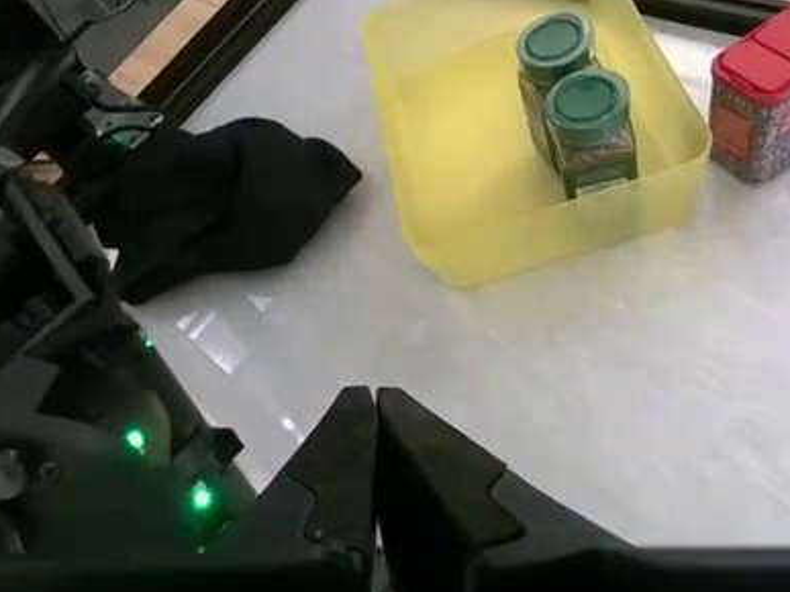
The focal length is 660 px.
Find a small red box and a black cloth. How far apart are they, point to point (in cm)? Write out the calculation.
Small red box: at (786, 72), depth ≈ 35.2 cm
Black cloth: at (225, 194), depth ≈ 53.6 cm
Gap across the image ≈ 32.8 cm
Depth gap = 53.6 - 35.2 = 18.4 cm
Total distance = √(gap across the image² + depth gap²) = √(32.8² + 18.4²) = 37.6 cm
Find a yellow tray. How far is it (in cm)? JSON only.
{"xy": [488, 160], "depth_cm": 50.8}
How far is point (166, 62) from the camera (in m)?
0.763
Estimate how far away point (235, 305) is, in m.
0.550
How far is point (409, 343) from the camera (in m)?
0.464
